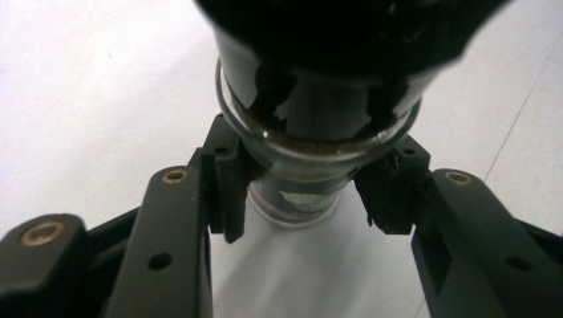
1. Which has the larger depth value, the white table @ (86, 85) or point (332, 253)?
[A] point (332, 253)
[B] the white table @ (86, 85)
[B]
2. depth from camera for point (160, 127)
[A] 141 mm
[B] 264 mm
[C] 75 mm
[A]
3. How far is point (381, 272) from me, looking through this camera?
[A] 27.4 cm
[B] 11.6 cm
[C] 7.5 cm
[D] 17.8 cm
[B]
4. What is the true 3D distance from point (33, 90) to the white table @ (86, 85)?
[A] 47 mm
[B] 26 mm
[B]
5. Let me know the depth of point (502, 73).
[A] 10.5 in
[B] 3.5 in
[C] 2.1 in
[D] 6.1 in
[D]
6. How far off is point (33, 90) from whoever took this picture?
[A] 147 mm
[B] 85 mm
[A]
